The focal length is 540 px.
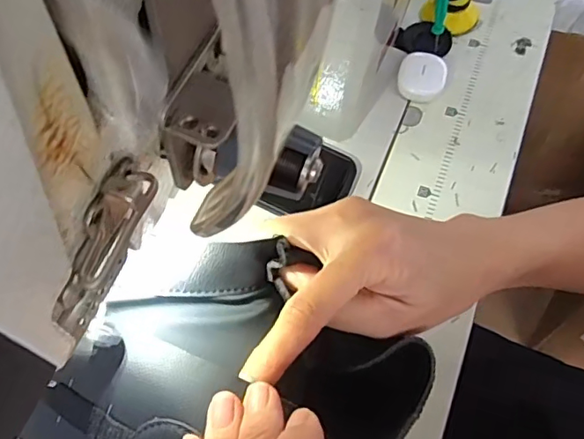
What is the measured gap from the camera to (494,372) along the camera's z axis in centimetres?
53.1

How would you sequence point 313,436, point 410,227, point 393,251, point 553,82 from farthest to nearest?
point 553,82 > point 410,227 > point 393,251 > point 313,436

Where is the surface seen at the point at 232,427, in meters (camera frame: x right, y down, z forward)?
(-0.023, 0.079, 0.206)

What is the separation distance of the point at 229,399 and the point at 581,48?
25.12 inches

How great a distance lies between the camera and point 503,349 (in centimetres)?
55.5

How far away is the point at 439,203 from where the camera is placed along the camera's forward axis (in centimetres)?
48.1

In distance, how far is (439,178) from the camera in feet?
1.617

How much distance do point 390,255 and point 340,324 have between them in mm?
46

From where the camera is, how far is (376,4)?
55.4cm

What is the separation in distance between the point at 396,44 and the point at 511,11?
13.2 centimetres

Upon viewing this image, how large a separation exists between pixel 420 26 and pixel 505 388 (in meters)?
0.385

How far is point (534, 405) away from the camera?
1.698 feet

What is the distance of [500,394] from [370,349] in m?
0.336

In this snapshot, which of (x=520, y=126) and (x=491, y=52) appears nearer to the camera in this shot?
(x=520, y=126)

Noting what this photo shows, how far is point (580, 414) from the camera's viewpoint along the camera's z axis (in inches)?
20.02

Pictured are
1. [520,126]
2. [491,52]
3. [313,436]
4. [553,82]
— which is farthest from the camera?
[553,82]

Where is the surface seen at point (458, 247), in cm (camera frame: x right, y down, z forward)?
(8.2, 1.4, 26.4)

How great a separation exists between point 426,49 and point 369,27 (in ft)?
0.213

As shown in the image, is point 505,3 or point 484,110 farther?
point 505,3

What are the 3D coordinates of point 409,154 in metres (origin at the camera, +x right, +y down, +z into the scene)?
(0.111, -0.061, 0.507)

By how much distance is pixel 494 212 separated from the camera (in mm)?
472

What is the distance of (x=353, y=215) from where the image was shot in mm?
248

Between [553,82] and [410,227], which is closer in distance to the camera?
[410,227]
